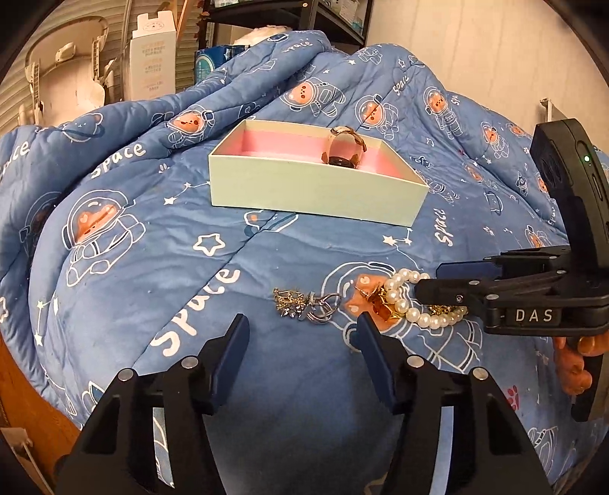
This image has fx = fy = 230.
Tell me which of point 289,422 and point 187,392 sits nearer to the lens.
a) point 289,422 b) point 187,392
b
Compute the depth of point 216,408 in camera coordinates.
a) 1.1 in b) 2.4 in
b
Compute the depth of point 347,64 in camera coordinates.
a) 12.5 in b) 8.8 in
a
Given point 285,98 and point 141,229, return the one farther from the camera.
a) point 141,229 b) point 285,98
b
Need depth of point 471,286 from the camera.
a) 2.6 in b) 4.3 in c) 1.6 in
b
